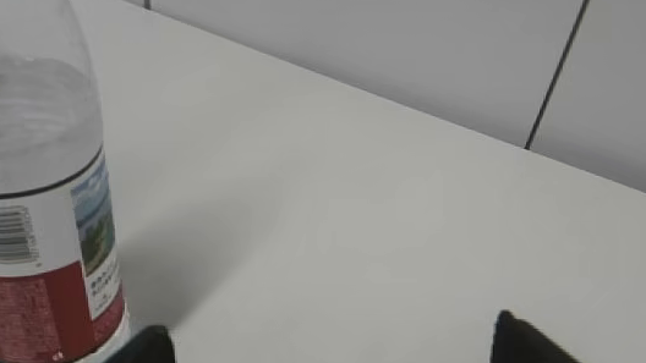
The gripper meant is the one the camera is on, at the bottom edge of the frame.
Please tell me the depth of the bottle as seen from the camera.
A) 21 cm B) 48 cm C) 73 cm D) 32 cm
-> A)
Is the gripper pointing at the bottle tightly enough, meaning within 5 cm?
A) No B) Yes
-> A)
